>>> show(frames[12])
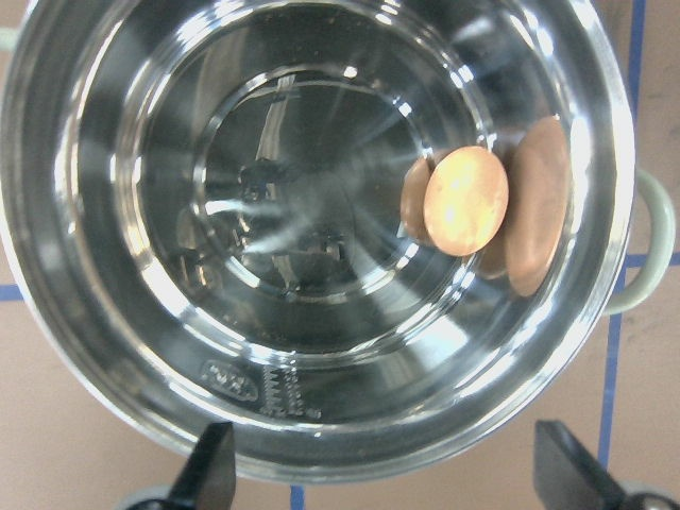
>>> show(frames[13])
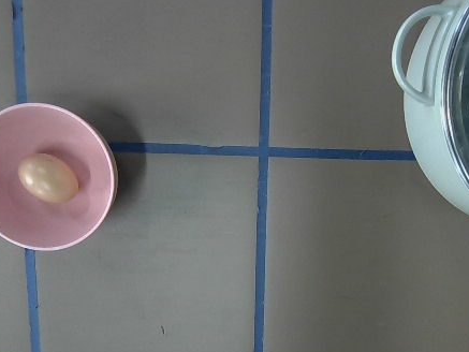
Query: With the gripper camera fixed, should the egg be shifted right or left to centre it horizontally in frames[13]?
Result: right
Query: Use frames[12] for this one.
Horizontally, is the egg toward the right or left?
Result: right
